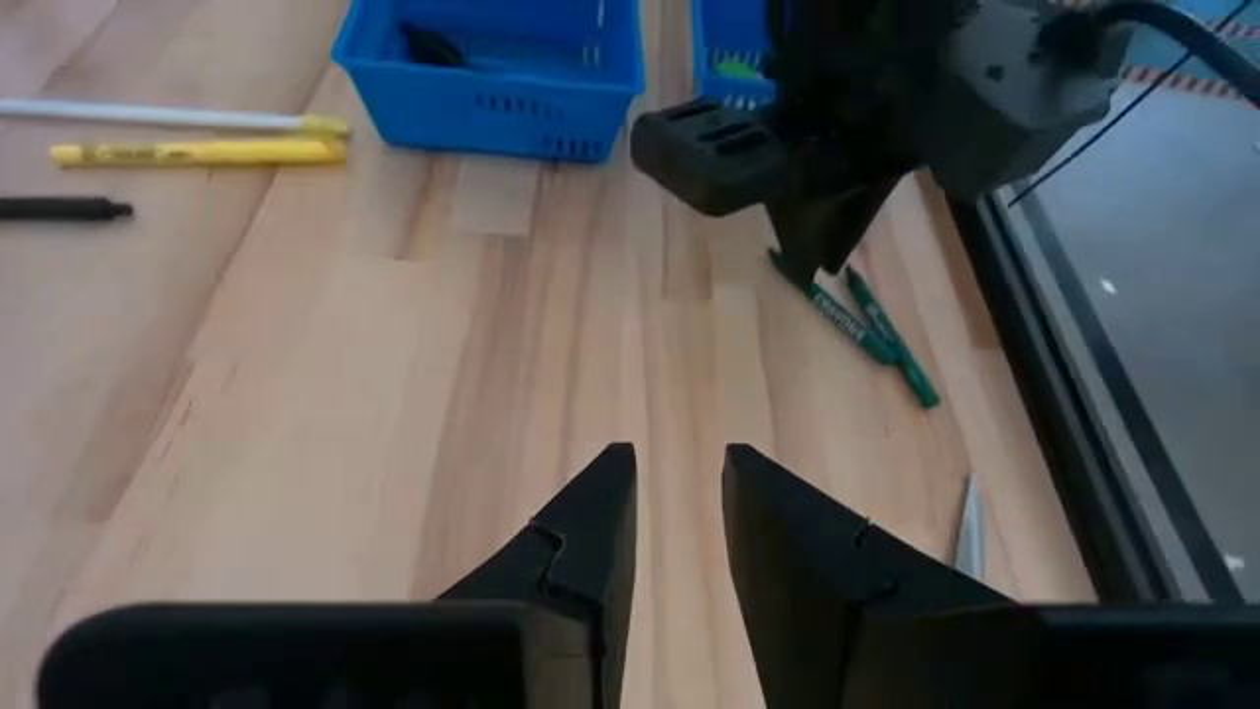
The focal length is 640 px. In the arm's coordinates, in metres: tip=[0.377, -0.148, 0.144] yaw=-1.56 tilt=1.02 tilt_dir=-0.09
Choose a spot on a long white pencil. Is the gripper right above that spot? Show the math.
Long white pencil: pixel (138, 111)
Going straight down, the gripper lands at: (593, 659)
Error right in the image ≈ -0.253 m
Error up in the image ≈ 0.259 m
Image right, in the arm's axes = (cos(yaw), sin(yaw)) = (cos(-1.56), sin(-1.56)) = (0.011, -1.000)
Image up, in the arm's axes = (-sin(yaw), cos(yaw)) = (1.000, 0.011)
Move = error right × image right + error up × image up = -0.253 × (0.011, -1.000) + 0.259 × (1.000, 0.011) = (0.256, 0.256) m
Target = tip + move = (0.377, -0.148) + (0.256, 0.256) = (0.633, 0.108) m
Distance to move = √(0.256² + 0.256²) = 0.362 m
Lined up (within 0.02 m)? 0.362 ≥ 0.02, so no
